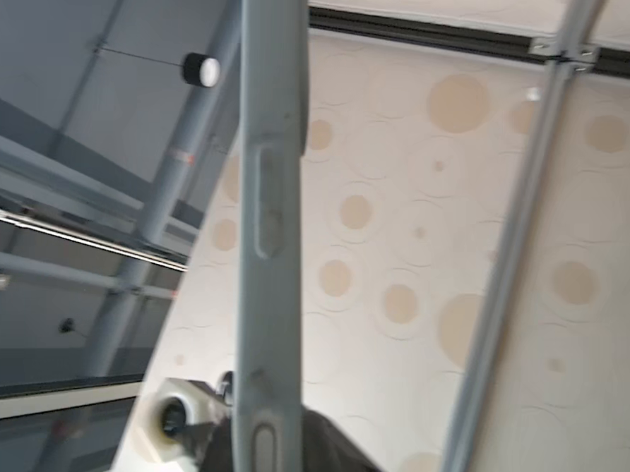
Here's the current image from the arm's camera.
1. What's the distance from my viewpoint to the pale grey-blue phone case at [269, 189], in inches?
Approximately 3.1 inches.
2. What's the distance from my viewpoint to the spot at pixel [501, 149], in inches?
Approximately 31.3 inches.
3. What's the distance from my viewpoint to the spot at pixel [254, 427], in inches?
Approximately 3.0 inches.
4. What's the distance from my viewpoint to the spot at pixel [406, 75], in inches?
Approximately 33.8 inches.
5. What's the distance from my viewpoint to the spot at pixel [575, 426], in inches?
Approximately 28.2 inches.
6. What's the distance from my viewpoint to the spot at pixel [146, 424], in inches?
Approximately 12.0 inches.
